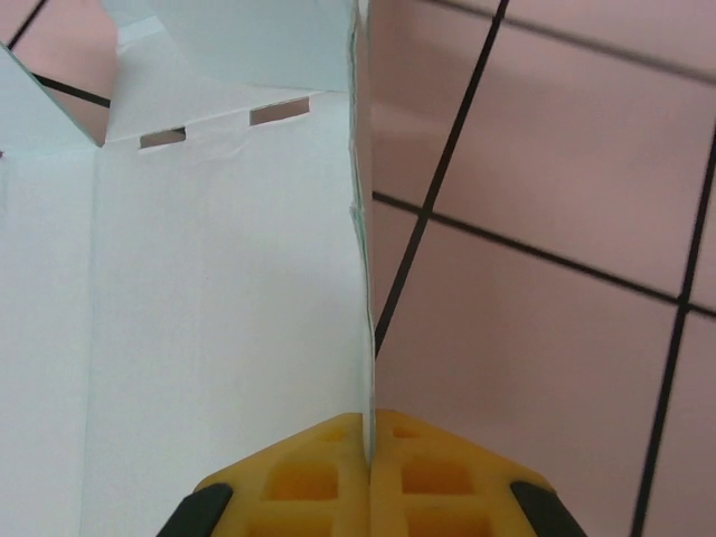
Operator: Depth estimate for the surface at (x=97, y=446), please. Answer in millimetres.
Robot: Approx. 142 mm.
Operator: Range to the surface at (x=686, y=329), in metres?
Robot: Approx. 0.158 m.
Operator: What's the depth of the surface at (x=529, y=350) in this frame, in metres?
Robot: Approx. 0.157 m.
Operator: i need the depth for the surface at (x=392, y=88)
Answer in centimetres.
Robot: Approx. 18.7 cm.
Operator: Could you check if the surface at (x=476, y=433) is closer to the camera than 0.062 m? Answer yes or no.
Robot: No.
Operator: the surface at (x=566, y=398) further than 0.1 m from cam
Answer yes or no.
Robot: Yes.
